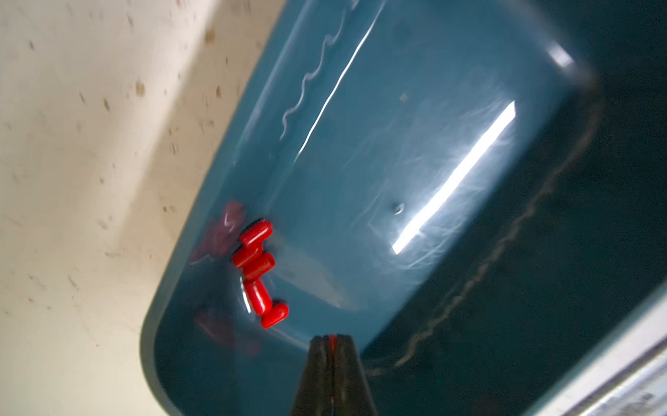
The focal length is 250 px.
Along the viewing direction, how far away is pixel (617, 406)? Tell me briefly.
The image puts pixel (617, 406) at a depth of 201 millimetres.
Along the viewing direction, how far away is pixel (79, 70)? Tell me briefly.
The image puts pixel (79, 70) at a depth of 121 millimetres.
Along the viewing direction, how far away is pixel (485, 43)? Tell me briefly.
The image puts pixel (485, 43) at a depth of 123 millimetres.
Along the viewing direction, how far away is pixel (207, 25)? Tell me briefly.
The image puts pixel (207, 25) at a depth of 118 millimetres.
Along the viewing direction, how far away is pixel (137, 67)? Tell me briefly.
The image puts pixel (137, 67) at a depth of 122 millimetres.
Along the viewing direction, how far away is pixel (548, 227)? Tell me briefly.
The image puts pixel (548, 227) at a depth of 136 millimetres.
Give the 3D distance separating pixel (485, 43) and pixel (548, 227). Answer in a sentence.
A string stretched from pixel (485, 43) to pixel (548, 227) would measure 98 millimetres.
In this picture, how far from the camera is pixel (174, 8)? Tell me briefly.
Measured from the camera, pixel (174, 8) is 115 millimetres away.
